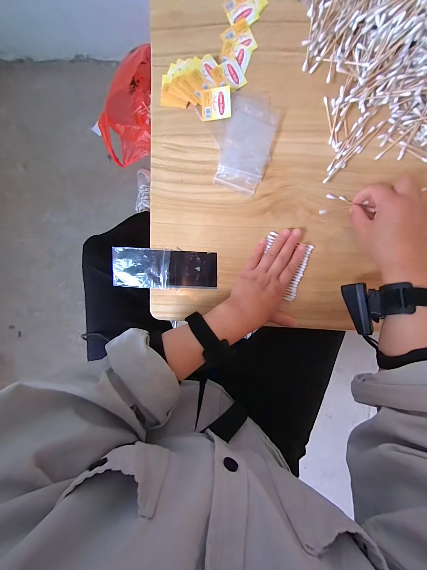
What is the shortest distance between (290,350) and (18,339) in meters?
1.24

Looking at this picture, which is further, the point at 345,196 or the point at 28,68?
the point at 28,68

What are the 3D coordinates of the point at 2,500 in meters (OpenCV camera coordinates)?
(-0.128, 0.131, 0.135)

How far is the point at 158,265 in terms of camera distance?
0.36 metres

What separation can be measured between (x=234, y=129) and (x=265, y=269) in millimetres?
213

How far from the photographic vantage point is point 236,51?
322 millimetres

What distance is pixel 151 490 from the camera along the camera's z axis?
0.16m

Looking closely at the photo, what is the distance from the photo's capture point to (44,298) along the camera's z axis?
39.93 inches

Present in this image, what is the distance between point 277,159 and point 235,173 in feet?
0.22

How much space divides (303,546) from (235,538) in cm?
4.8

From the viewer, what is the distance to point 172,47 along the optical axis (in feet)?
1.06

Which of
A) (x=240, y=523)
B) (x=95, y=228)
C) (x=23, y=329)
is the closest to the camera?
(x=240, y=523)

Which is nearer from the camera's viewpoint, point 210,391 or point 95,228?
point 210,391

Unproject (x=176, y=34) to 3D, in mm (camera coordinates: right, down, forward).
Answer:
(-53, -364, 322)

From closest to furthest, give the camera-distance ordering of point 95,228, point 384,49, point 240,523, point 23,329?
point 240,523
point 384,49
point 95,228
point 23,329

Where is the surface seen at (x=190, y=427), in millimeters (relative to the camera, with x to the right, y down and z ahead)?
(-29, 185, 286)

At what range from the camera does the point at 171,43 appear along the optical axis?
32.4 cm

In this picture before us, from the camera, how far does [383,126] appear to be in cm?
31.7

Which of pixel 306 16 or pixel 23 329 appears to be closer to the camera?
pixel 306 16

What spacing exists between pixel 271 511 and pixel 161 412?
0.14m

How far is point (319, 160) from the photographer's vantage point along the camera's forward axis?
1.089 feet

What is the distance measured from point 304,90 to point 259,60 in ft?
0.26

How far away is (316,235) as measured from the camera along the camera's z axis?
345 mm
